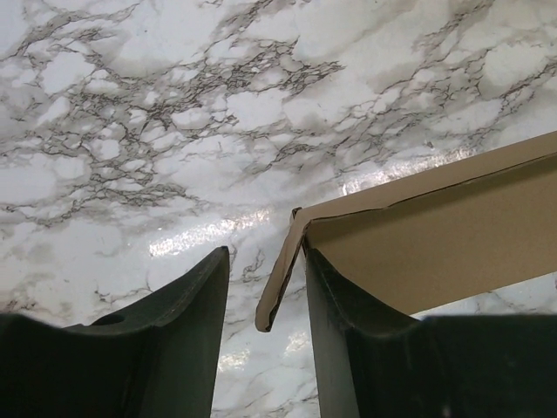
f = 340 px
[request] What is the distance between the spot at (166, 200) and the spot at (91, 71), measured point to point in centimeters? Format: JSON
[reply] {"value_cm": 16.2}
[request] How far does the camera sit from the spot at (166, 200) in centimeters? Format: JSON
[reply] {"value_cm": 34.7}
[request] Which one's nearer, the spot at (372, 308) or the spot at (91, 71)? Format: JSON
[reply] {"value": "spot at (372, 308)"}
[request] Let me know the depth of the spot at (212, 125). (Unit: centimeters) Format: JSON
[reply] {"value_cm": 35.3}
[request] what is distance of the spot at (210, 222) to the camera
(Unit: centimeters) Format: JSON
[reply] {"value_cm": 34.4}
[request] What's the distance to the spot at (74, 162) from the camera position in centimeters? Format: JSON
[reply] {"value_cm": 35.4}
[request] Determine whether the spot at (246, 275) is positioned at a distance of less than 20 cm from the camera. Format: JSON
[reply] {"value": false}
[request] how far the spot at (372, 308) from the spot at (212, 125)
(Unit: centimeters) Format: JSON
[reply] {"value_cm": 30.6}
